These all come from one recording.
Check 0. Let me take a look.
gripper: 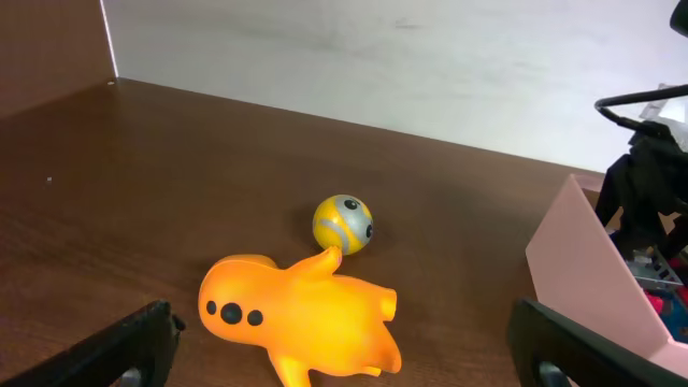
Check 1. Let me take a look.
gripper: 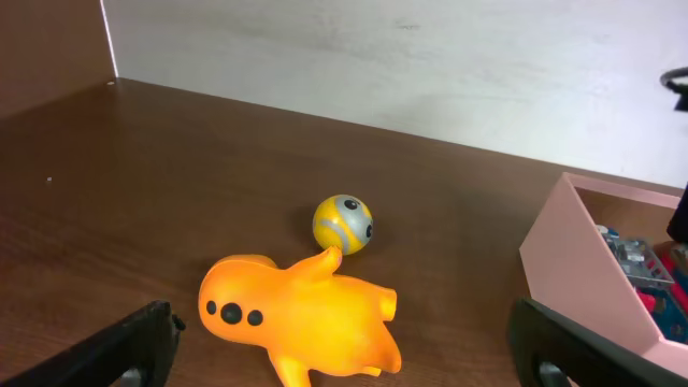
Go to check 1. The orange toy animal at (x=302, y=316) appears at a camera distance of 8in.
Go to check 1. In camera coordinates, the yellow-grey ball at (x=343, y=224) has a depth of 12in.
